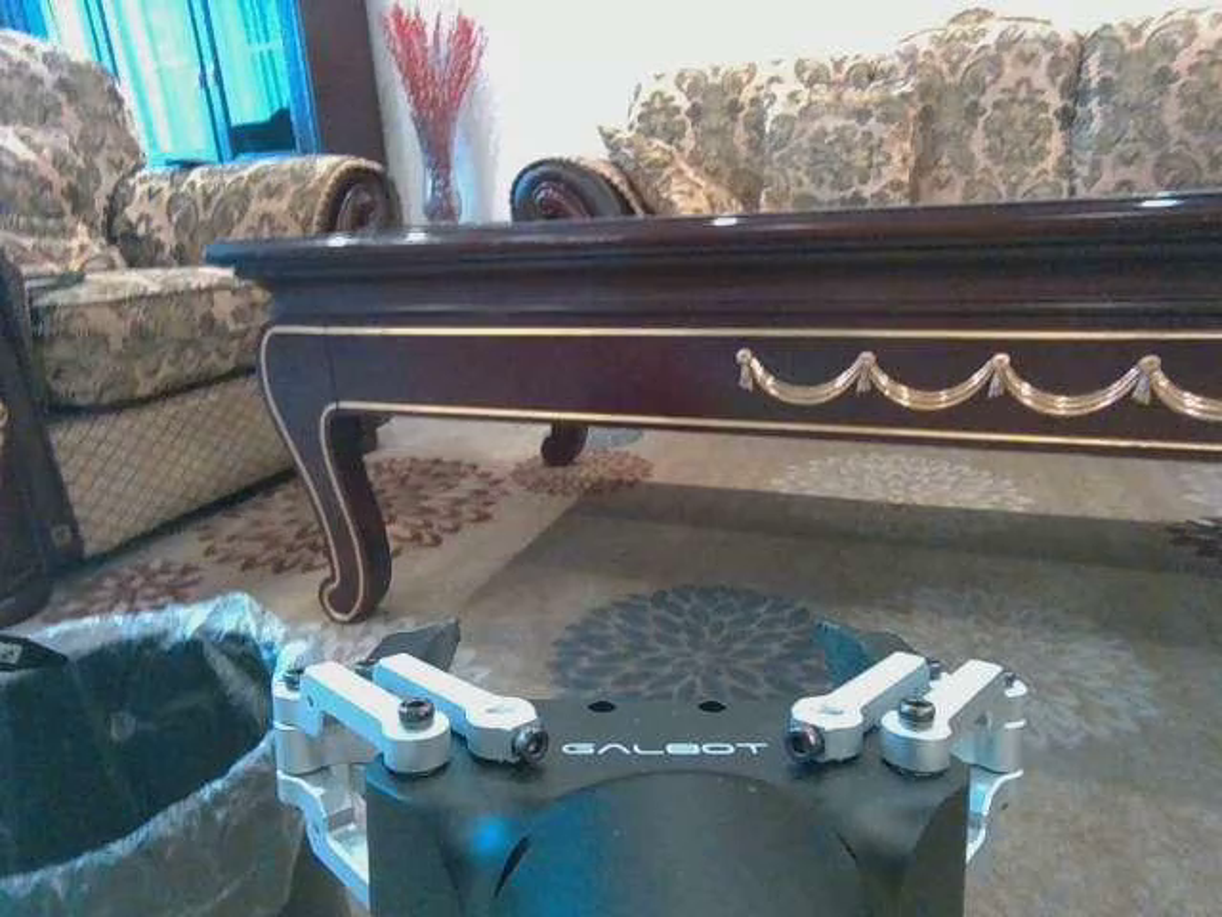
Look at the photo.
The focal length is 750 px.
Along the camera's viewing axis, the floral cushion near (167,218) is 1691 millimetres out.
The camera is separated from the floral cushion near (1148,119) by 1899 millimetres.
